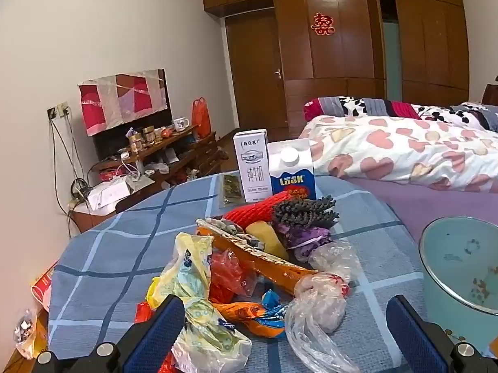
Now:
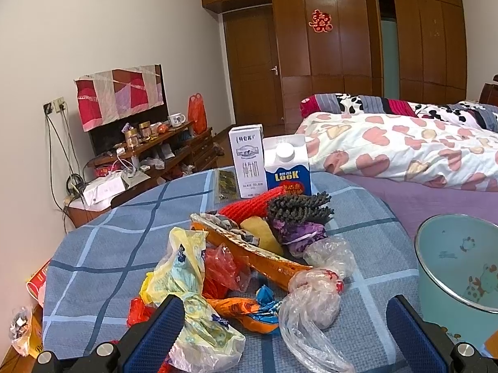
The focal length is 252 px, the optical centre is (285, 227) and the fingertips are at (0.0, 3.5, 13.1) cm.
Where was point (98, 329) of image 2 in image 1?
[104, 333]
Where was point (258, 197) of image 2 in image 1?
[263, 201]
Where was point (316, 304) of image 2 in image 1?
[322, 308]
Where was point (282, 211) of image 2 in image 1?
[287, 215]
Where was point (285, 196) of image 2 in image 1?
[290, 201]
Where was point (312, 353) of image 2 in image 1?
[318, 357]
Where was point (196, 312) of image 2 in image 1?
[203, 316]
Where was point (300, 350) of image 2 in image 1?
[306, 353]
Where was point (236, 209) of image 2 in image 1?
[241, 213]
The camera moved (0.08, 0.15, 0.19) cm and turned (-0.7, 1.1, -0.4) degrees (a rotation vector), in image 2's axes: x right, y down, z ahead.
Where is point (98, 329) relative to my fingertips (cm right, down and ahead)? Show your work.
Same point in image 1: (104, 333)
Lens distortion: too large to triangulate
Estimated depth: about 22.2 cm
Right of the camera: about -22.4 cm
Down from the camera: about 12.2 cm
Offset = (right, down, depth) - fingertips = (-22.4, 12.2, 22.2) - (0.0, 3.5, 13.1) = (-22.4, 8.7, 9.1) cm
Would closing now pinch that exact spot? no
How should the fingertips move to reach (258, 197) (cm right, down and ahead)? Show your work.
Same point in image 1: (263, 201)
Lens distortion: small
With the camera's turn undone = (263, 201) rotated by (0.7, -1.1, 0.4) degrees = (258, 198)
Shift in y = 198 - 197 = 1 px, too small to triangulate
Estimated depth: about 36.0 cm
Right of the camera = (x - centre x) * depth / focal length = (258 - 285) * 36.0 / 252 = -3.9 cm
Down from the camera = (y - centre y) * depth / focal length = (197 - 227) * 36.0 / 252 = -4.3 cm
Offset = (right, down, depth) - fingertips = (-3.9, -4.3, 36.0) - (0.0, 3.5, 13.1) = (-3.9, -7.8, 22.9) cm
Would closing now pinch that exact spot? no
